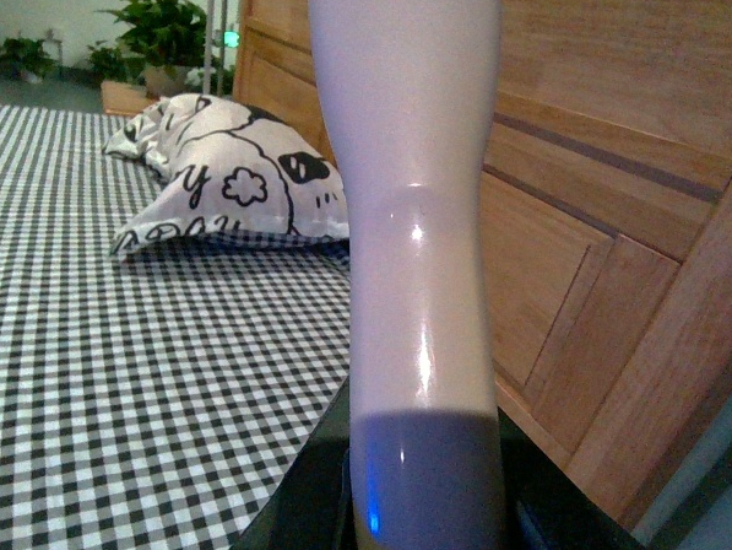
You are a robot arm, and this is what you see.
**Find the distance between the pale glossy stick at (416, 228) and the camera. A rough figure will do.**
~0.08 m.

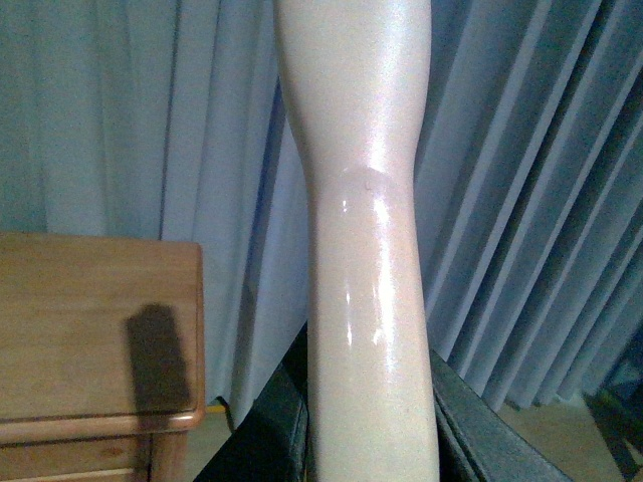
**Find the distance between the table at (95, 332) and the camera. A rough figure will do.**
~0.52 m.

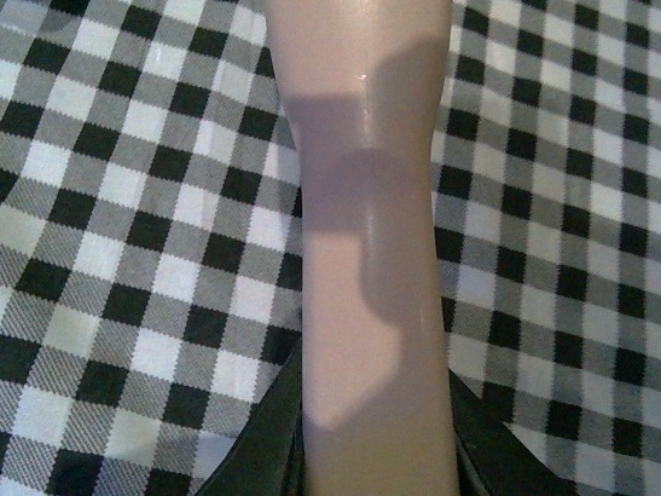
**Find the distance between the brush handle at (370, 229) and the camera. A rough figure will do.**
~0.08 m.

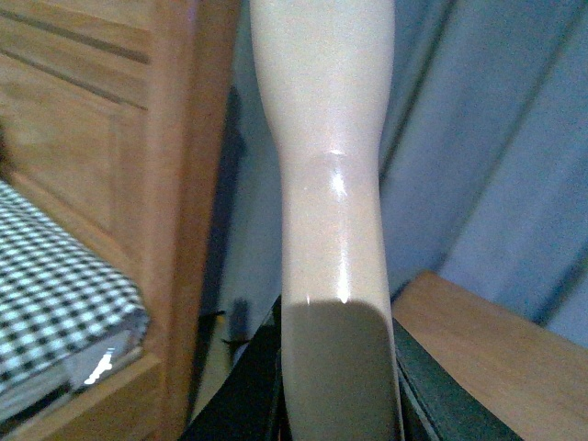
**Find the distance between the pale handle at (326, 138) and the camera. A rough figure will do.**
~0.08 m.

